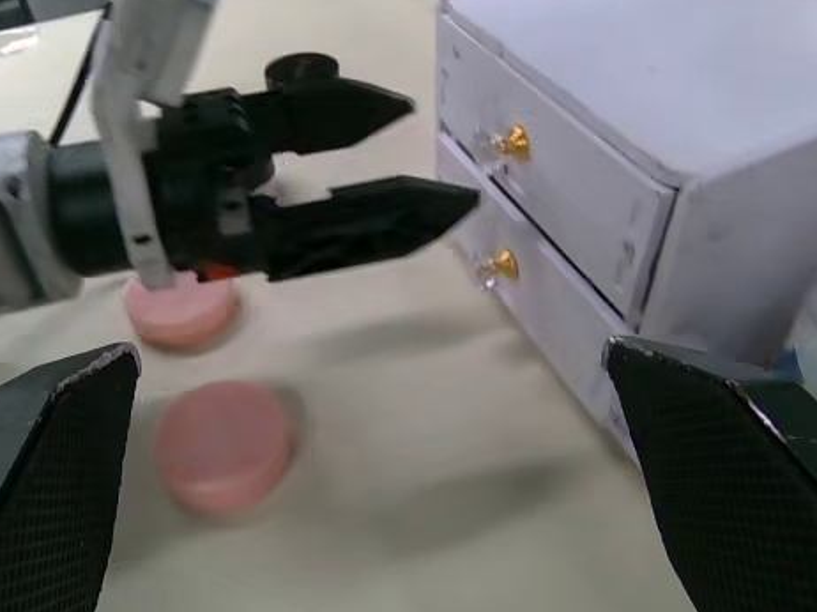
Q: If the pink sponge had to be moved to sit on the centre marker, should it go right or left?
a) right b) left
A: a
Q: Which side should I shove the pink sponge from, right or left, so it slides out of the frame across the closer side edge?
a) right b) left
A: a
